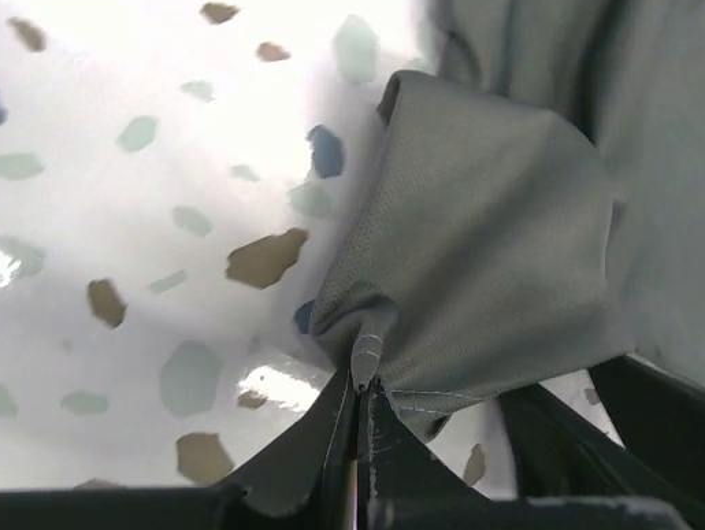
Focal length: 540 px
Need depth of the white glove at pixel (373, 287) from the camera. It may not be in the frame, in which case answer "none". none
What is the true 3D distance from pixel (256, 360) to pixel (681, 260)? Just about 20.2 cm.
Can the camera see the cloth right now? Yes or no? Yes.
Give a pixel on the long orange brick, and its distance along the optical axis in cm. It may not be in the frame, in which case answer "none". none
